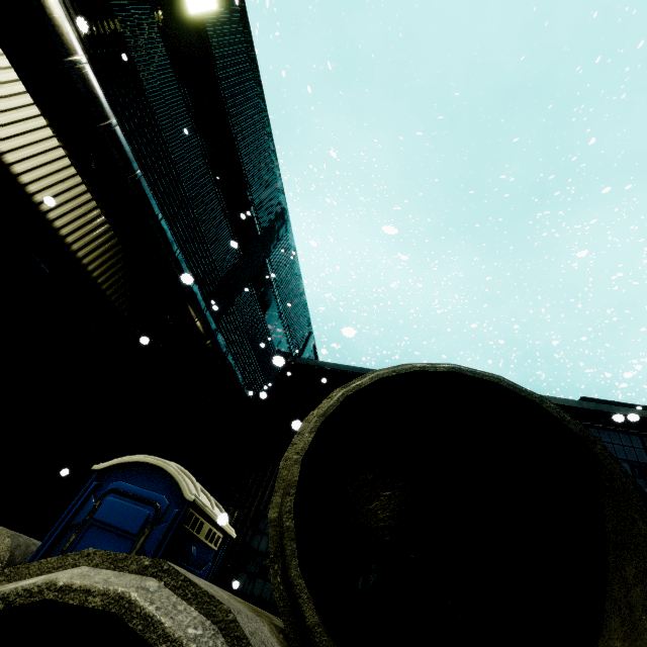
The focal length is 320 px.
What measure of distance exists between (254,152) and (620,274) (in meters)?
11.7

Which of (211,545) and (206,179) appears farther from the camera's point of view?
(206,179)

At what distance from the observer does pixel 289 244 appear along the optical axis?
1612 centimetres

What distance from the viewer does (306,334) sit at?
787 inches

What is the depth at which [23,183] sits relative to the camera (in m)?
5.57

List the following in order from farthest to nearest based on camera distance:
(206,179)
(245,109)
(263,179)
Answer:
(263,179) → (245,109) → (206,179)

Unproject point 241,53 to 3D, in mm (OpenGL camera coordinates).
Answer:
(-2754, 9039, -10812)

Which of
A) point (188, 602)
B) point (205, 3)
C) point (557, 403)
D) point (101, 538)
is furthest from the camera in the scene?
point (557, 403)

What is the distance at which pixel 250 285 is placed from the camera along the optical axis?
42.7ft

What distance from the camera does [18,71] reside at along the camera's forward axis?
4648 mm

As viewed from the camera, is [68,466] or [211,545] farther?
[68,466]

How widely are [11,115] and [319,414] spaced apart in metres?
7.20

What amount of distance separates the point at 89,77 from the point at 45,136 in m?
1.64

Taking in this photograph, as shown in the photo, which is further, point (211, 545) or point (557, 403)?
point (557, 403)

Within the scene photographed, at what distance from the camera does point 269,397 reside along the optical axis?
30.5 ft

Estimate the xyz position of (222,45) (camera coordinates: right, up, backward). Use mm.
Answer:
(-3088, 8518, -9930)

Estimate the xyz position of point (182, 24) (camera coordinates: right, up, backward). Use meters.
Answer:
(-3.73, 7.89, -8.55)

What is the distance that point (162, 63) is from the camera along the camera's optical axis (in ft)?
26.1

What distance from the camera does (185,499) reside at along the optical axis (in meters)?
3.70

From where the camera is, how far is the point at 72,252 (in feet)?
21.1

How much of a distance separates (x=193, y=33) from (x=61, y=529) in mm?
11617

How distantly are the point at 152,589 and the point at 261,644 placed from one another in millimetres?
429

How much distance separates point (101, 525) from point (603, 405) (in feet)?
33.0
